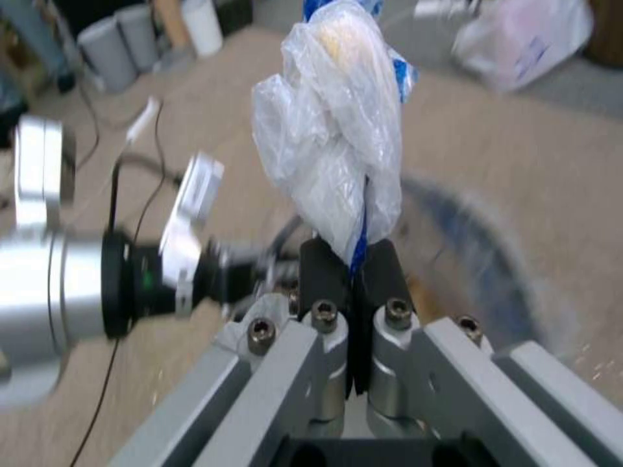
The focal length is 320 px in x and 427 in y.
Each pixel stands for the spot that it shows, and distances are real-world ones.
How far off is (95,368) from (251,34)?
1783 millimetres

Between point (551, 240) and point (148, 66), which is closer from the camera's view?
point (551, 240)

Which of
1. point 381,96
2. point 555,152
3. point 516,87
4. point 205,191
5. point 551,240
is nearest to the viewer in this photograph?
point 381,96

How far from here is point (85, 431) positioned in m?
0.724

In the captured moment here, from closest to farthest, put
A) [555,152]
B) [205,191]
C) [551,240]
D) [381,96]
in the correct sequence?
[381,96] → [205,191] → [551,240] → [555,152]

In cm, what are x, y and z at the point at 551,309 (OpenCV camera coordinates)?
(45.8, 10.7, 60.0)

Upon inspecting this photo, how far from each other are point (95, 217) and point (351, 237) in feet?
4.610

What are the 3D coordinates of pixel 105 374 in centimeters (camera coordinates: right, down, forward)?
(-52.1, 26.8, 80.3)

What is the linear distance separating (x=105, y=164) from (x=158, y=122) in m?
0.292

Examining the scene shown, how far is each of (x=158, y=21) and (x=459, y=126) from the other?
2.071 m

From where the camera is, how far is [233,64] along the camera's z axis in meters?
1.826

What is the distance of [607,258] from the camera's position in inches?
24.70

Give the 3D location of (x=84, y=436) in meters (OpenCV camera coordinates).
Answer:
(-0.513, 0.345, 0.719)

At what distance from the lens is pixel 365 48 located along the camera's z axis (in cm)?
10.4

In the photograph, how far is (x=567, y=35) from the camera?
96.1 cm

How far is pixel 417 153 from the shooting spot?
94.1cm

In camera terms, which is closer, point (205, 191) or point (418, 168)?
point (205, 191)

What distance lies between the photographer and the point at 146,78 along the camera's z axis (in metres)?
2.077

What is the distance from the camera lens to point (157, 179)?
1304 millimetres

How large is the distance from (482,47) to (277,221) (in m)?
0.797

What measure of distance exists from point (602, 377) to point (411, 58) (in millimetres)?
1026

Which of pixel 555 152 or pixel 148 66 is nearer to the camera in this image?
pixel 555 152

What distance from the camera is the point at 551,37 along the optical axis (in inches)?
37.66
